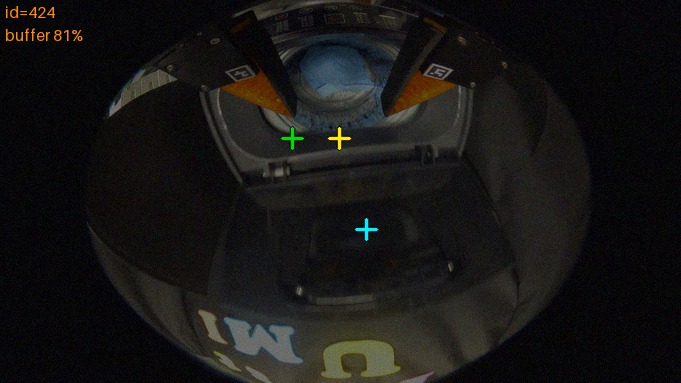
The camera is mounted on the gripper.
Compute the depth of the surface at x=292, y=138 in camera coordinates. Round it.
25 centimeters.

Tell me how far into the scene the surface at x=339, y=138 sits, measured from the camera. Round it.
23 centimeters.

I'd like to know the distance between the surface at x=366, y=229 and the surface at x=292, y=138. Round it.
18 centimeters.

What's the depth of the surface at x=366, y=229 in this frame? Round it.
19 centimeters.

